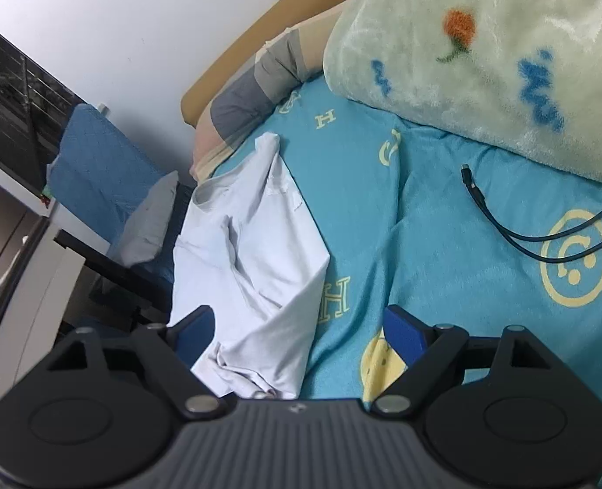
(1) Find the depth of the spot at column 43, row 171.
Solution: 1.46 metres
(2) Find the depth of the spot at column 33, row 228.
Solution: 0.70 metres
(3) Find the depth of the spot at column 473, row 44.
Solution: 0.22 metres
(4) Find the depth of the spot at column 217, row 174.
Solution: 0.80 metres
(5) Find the depth of the spot at column 166, row 193.
Solution: 1.09 metres
(6) Find the depth of the spot at column 196, row 62.
Solution: 1.05 metres
